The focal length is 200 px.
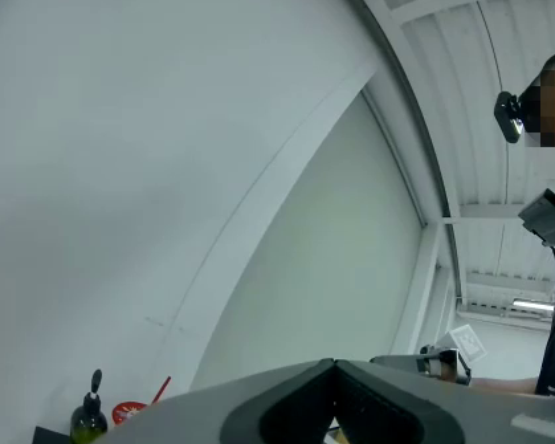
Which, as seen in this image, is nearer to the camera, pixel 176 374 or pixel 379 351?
pixel 176 374

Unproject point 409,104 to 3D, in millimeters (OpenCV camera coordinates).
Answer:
(854, -884, 1154)

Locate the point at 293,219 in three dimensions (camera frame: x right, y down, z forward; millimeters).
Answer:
(59, -11, 775)

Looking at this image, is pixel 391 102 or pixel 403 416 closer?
pixel 403 416

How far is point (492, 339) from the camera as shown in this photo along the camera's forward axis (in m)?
2.108

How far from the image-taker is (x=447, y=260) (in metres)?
2.004

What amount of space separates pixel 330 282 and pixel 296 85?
0.794m

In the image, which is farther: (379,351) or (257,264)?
(379,351)

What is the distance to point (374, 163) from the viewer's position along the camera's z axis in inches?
46.20

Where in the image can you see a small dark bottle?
(86, 416)

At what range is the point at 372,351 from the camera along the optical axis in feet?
3.490

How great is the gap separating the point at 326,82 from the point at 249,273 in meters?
0.764

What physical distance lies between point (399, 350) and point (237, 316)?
145.5 cm

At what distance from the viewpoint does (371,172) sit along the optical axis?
3.755 feet

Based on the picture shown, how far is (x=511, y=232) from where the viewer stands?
1.292m

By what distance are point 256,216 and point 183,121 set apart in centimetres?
28.2

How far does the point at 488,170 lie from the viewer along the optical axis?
3.814ft

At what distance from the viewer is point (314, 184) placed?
33.58 inches
